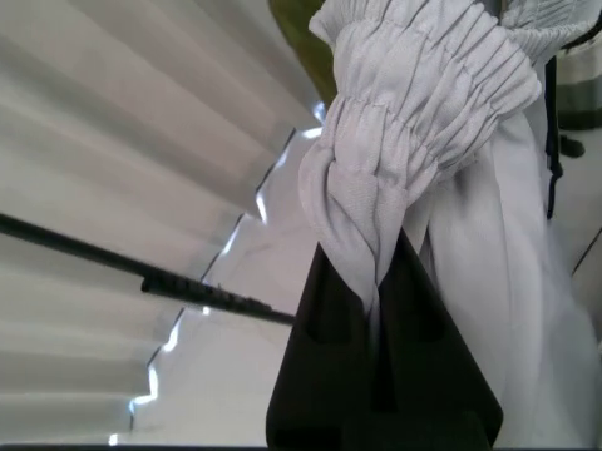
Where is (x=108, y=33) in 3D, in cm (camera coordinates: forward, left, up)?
(107.3, 49.5, 49.7)

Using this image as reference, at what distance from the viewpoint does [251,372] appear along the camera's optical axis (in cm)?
137.6

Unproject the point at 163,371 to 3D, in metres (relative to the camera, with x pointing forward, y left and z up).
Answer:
(1.611, 0.532, -0.571)

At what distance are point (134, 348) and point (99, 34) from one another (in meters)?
1.085

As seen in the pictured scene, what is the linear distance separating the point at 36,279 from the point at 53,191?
261mm

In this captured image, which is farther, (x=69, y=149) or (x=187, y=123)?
(x=187, y=123)

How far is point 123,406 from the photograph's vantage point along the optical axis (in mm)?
1579

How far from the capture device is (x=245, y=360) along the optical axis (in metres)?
1.409

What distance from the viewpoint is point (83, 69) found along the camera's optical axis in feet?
3.528

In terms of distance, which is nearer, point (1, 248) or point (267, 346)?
point (1, 248)

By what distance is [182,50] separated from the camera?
1.216 m

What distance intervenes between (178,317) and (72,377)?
40.1cm

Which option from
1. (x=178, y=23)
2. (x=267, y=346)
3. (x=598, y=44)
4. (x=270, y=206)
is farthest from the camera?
(x=270, y=206)

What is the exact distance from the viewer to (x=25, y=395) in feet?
4.164

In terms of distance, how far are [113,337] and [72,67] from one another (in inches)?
35.68

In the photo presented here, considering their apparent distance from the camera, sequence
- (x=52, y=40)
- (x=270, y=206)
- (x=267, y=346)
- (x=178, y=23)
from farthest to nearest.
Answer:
(x=270, y=206), (x=267, y=346), (x=178, y=23), (x=52, y=40)

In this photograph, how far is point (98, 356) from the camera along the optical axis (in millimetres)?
1472

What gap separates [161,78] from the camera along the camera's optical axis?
121.3 centimetres

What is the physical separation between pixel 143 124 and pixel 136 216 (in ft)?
0.996

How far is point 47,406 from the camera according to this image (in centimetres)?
136.3

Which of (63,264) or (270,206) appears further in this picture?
(270,206)

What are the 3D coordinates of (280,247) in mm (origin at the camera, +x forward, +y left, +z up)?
(1504, 73, -81)

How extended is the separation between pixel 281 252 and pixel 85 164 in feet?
2.227
